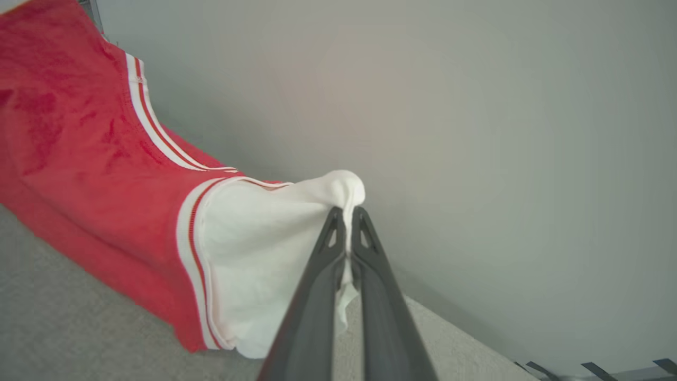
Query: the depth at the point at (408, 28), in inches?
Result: The depth is 9.3in.
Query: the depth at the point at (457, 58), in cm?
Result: It's about 22.8cm away.
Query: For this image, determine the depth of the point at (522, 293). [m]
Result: Maybe 0.317m.
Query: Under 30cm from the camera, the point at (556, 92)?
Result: Yes
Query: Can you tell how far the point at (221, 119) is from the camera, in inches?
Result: Close to 17.3in.
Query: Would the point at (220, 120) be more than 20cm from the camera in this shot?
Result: Yes
